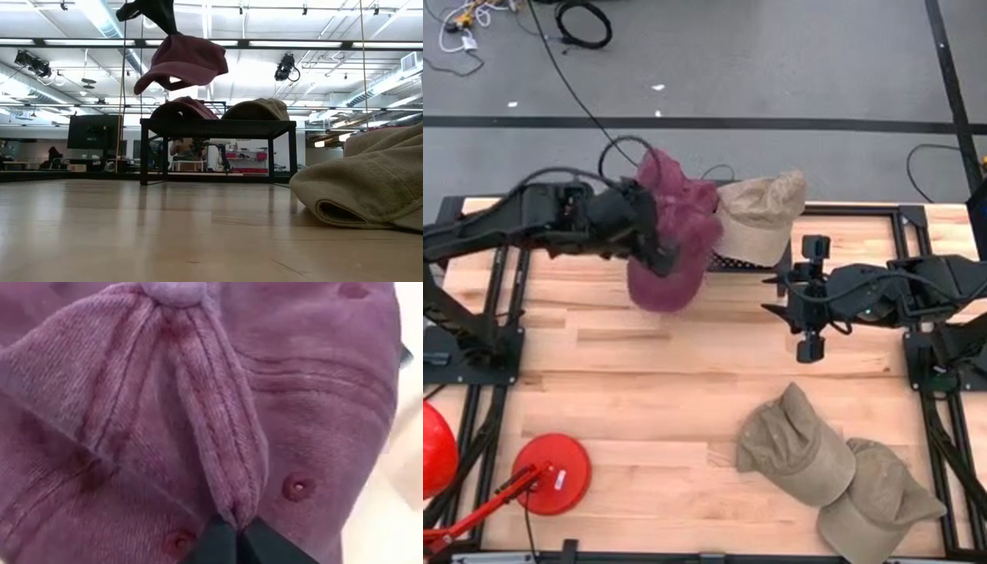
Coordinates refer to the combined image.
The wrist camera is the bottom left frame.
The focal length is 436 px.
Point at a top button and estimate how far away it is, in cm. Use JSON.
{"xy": [172, 282], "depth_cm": 10.5}
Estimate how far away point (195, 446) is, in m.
0.108
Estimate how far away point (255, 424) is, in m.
0.106
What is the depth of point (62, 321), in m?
0.107
